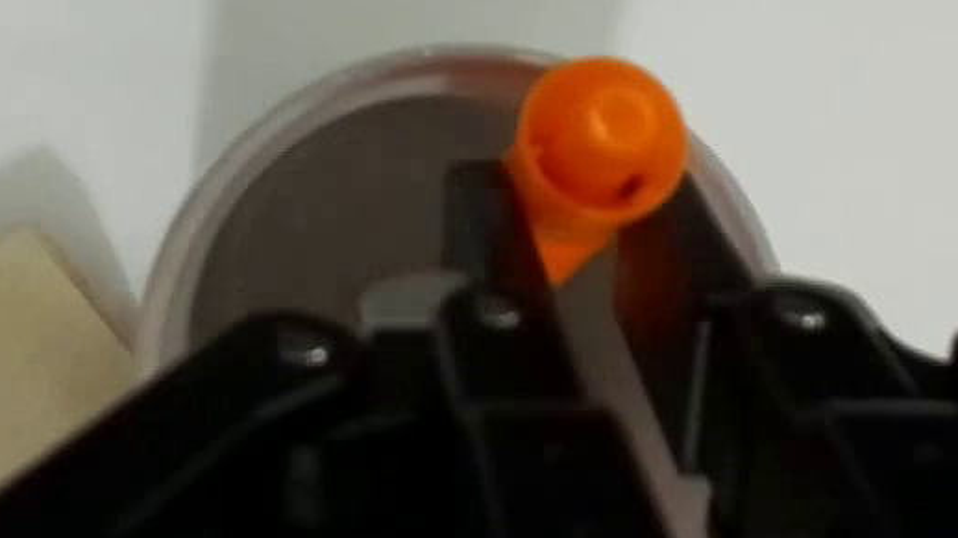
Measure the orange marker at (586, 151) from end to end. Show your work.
Physical size ≈ 2.1 cm
Edge pixels: (522, 202), (666, 89)
Size in the image = √((666 − 522)² + (202 − 89)²) = 183 px
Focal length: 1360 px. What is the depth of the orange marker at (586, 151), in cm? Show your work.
Distance = focal length × physical size ÷ size in the image = 1360 × 2.1 ÷ 183 = 15.6 cm
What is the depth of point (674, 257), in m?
0.144
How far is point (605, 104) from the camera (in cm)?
15.3
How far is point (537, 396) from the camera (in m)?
0.111
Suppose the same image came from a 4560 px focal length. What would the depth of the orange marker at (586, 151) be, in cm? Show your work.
Distance = focal length × physical size ÷ size in the image = 4560 × 2.1 ÷ 183 = 52.3 cm
